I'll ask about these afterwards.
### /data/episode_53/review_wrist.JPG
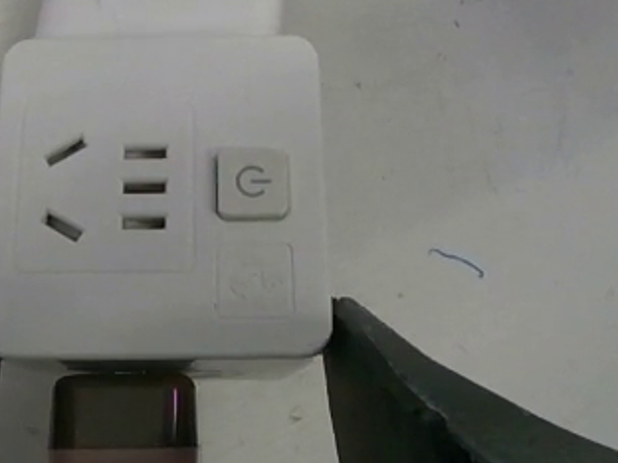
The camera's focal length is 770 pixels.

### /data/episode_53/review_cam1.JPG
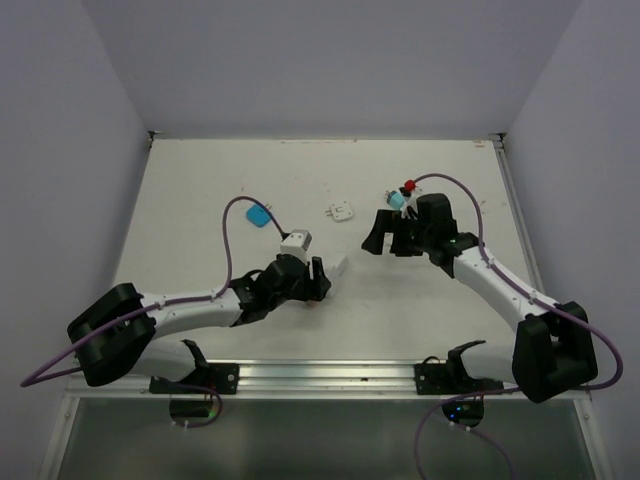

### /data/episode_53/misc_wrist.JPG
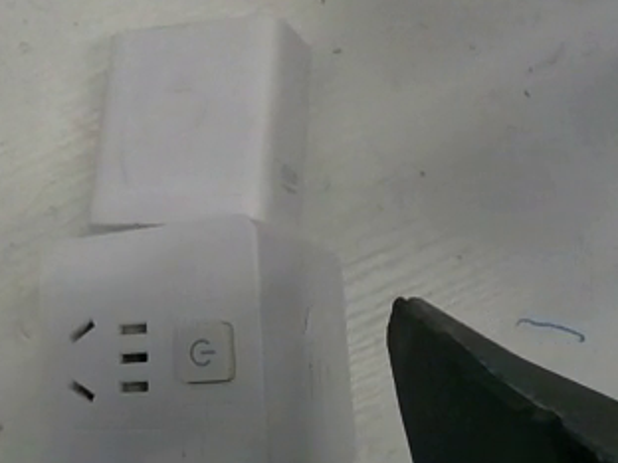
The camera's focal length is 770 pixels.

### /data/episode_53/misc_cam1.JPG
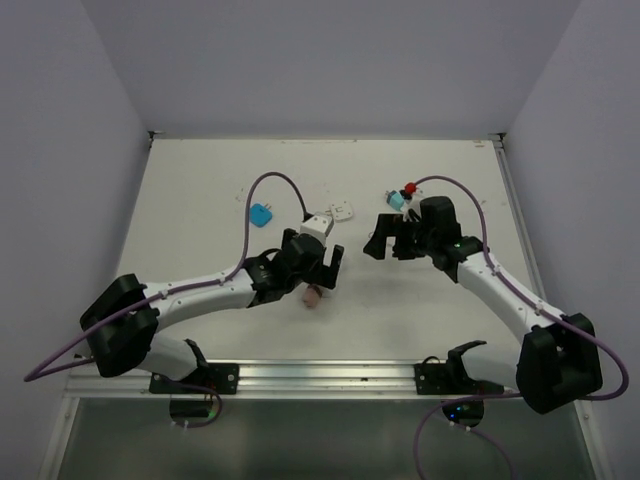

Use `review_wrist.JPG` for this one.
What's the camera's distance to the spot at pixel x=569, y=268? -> 28.8 cm
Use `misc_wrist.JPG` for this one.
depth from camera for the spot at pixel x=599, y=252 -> 27.4 cm
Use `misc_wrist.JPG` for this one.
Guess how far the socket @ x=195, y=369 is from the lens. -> 16.6 cm
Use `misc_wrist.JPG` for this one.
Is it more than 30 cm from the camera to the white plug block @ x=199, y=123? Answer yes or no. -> no
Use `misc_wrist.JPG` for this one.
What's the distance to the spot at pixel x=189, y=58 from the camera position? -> 20.0 cm
